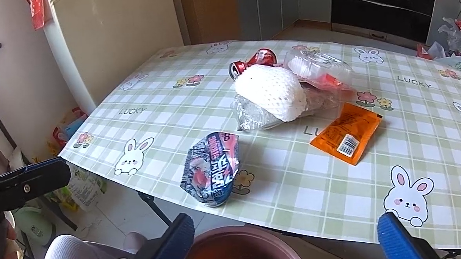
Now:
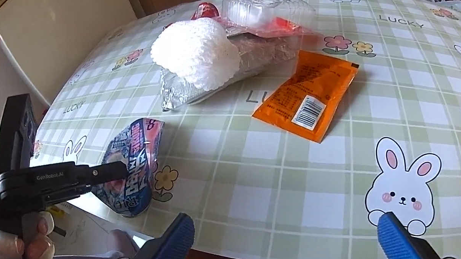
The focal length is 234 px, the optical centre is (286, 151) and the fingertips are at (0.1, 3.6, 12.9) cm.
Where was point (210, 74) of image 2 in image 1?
[289, 111]
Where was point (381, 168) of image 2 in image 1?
[394, 184]
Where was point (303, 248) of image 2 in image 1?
[345, 228]
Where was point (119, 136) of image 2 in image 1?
[197, 145]
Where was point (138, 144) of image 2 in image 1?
[217, 152]
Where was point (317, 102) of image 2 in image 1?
[353, 139]
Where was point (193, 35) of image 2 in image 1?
[278, 80]
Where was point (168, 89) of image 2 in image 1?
[248, 115]
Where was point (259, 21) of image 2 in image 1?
[316, 76]
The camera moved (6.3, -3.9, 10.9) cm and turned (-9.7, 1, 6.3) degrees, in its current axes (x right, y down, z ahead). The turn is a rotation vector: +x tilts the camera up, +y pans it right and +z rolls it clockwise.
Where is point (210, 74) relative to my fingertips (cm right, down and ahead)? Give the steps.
Same point in image 1: (289, 111)
Lens distortion: too large to triangulate
Depth by eye ≈ 20.9 cm
Right of the camera ≈ -7.4 cm
Down from the camera ≈ -7.4 cm
From the fingertips = (right, down, depth) - fingertips = (-7.4, -7.4, 20.9) - (0.1, 3.6, 12.9) = (-7.5, -11.0, 8.0) cm
Would the fingertips close on that exact spot? no
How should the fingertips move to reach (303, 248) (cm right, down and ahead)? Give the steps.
Same point in image 1: (345, 228)
Lens distortion: small
With the camera's turn undone = (345, 228) rotated by (9.7, -1, -6.3) degrees = (344, 180)
Parallax in y = 180 - 248 = -68 px
Pixels from centre = 180 - 151 = 29 px
Depth = (focal length · move down - pixels from centre · move ahead) / parallax = (234 · (-3.9) - 29 · 10.9) / (-68) = (-912.6 - 316.1) / (-68) = -1228.7 / (-68) = 18.1 cm
Right of the camera ≈ 1.4 cm
Down from the camera ≈ 8.1 cm
From the fingertips = (right, down, depth) - fingertips = (1.4, 8.1, 18.1) - (0.1, 3.6, 12.9) = (1.3, 4.5, 5.2) cm
Would the fingertips close on that exact spot? no
